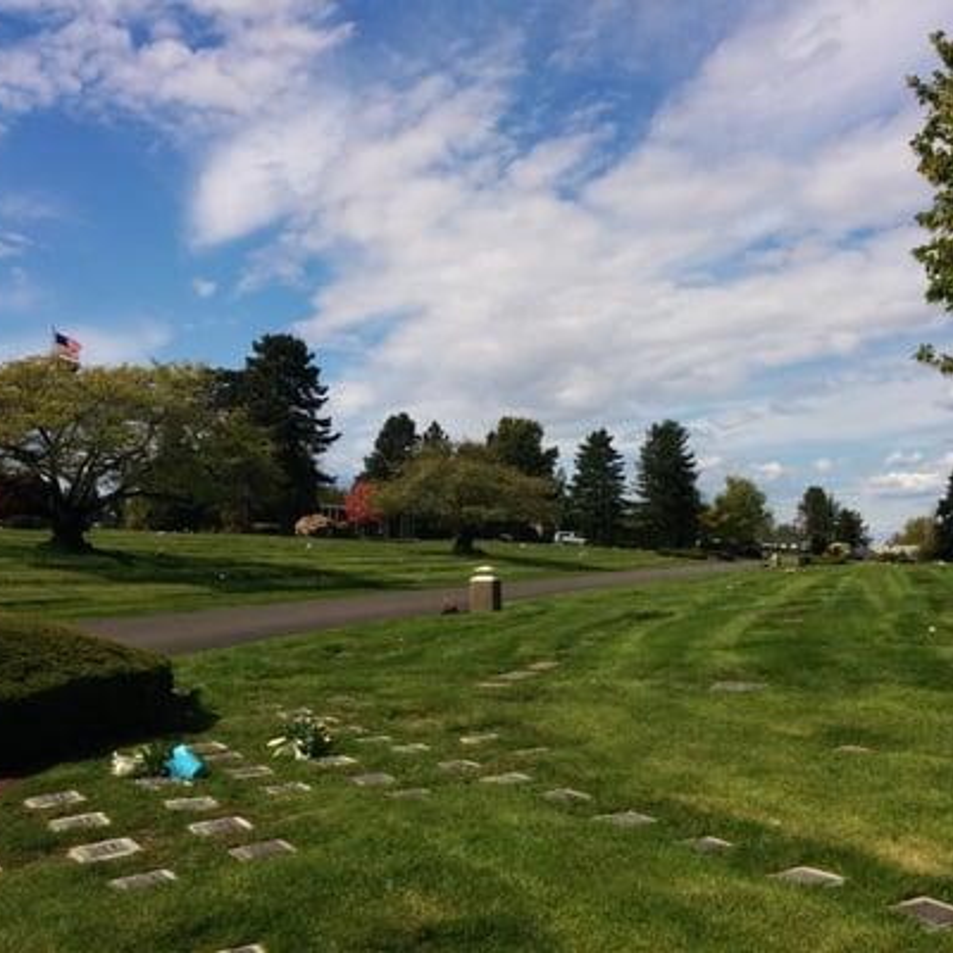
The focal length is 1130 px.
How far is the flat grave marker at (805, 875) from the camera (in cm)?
517.0
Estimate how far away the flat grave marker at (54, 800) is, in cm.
708.2
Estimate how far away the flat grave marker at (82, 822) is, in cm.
647.3
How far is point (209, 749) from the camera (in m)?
8.703
